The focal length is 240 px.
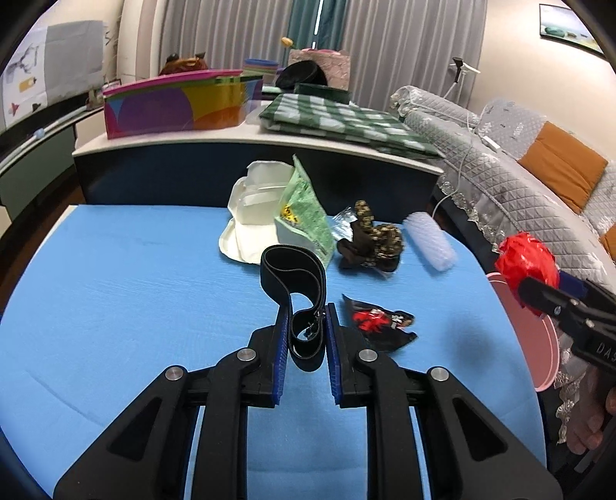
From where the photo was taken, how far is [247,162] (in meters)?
0.27

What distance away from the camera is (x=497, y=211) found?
62.7cm

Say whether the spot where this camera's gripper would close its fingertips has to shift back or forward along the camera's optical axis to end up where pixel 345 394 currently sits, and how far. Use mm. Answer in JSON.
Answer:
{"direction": "back", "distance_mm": 69}

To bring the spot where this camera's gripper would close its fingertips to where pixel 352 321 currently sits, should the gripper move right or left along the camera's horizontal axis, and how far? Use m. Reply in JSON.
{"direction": "right", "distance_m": 0.040}

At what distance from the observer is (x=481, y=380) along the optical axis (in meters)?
0.17

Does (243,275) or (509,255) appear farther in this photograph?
(243,275)

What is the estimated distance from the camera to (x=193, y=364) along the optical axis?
0.15 m

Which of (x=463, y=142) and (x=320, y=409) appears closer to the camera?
(x=320, y=409)

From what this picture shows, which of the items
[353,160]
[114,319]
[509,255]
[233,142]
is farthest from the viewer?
[353,160]

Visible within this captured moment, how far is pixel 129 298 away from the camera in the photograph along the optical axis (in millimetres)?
182

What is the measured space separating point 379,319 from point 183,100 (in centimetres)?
33.9

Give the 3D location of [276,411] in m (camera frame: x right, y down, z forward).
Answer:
(-0.023, 0.115, 0.141)

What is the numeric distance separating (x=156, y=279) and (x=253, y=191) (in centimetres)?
14.5

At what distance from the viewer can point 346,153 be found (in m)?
0.26

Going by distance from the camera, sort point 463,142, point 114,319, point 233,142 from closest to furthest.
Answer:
point 114,319 < point 233,142 < point 463,142

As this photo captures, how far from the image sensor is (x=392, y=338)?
17.6cm

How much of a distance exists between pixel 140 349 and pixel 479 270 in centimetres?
42.8

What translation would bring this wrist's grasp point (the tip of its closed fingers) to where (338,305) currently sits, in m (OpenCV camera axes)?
(0.029, 0.017, 0.091)

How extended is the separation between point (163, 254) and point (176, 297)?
0.215 feet

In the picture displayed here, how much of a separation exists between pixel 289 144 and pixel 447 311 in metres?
0.26

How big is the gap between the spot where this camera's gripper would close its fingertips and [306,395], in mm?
77

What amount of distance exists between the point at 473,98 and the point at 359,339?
2.56 meters

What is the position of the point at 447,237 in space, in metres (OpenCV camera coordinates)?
(0.226, -0.021, 0.336)

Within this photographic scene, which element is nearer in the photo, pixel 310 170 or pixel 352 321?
pixel 352 321

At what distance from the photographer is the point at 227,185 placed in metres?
0.28

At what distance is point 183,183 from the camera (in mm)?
277

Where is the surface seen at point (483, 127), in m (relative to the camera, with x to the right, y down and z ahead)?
(1.329, -0.941, 1.245)
